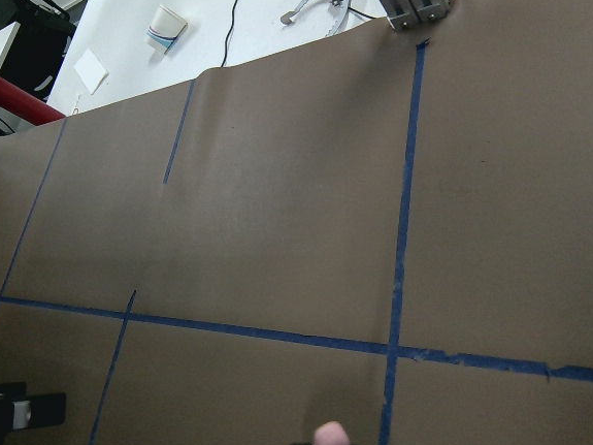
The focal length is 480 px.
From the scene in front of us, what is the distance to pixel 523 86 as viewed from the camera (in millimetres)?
466

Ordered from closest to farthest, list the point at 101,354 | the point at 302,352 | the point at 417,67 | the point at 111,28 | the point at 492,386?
1. the point at 492,386
2. the point at 302,352
3. the point at 417,67
4. the point at 101,354
5. the point at 111,28

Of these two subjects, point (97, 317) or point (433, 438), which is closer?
point (433, 438)

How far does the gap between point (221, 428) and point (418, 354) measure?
234mm

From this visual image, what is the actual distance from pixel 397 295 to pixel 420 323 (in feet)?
0.114

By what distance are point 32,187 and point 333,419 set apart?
85.1 centimetres

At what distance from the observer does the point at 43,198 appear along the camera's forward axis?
949 millimetres

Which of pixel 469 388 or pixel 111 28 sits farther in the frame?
pixel 111 28

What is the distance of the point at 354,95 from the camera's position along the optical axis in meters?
0.584

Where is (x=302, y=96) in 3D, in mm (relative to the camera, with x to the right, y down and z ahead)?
(8, -168, 635)

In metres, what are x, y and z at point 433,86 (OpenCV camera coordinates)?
(0.150, -0.149, 0.524)

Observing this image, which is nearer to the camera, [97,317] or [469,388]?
[469,388]

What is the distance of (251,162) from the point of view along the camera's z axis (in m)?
0.645

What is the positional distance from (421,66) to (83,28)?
50.65 inches

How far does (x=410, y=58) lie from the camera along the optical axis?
55.6cm

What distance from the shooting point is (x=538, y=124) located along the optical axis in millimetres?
445

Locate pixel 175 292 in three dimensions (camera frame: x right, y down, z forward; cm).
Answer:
(-16.2, 9.4, 63.6)

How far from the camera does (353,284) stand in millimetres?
492

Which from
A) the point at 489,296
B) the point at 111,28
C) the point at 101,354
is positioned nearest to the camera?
the point at 489,296

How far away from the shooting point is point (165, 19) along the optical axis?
1.069 m

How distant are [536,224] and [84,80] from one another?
1.266m

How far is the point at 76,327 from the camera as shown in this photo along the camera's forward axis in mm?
730

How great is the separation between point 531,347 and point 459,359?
0.189ft
